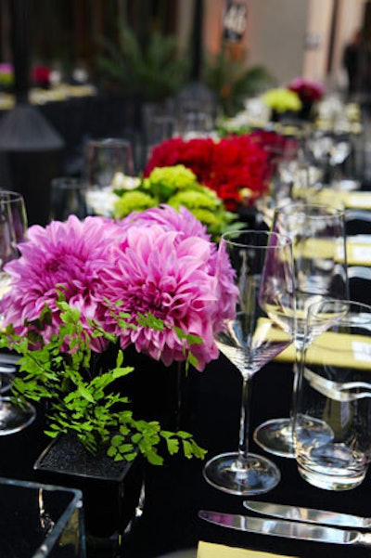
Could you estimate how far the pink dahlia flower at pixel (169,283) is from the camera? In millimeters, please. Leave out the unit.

1035

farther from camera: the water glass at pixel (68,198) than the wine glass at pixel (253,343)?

yes

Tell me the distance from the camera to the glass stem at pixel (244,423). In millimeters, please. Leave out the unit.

1088

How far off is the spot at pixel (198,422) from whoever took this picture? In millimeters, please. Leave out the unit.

1177

